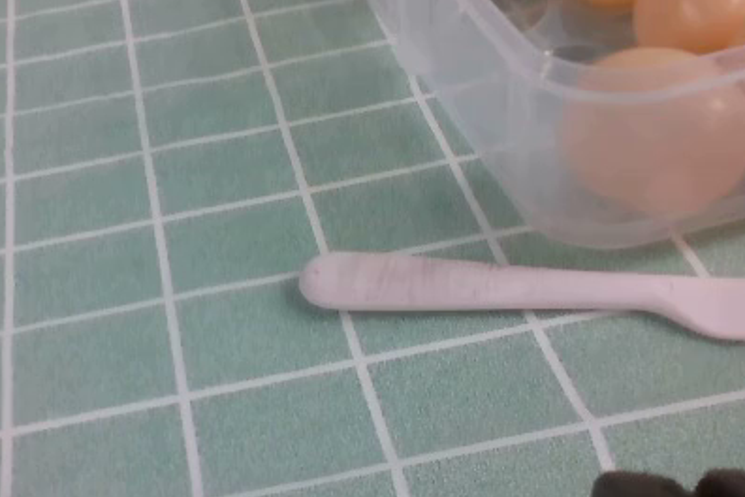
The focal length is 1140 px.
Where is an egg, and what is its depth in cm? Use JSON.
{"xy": [670, 155], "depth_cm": 29.2}
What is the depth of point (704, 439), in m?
0.268
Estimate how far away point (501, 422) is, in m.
0.281
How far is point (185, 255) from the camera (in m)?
0.343
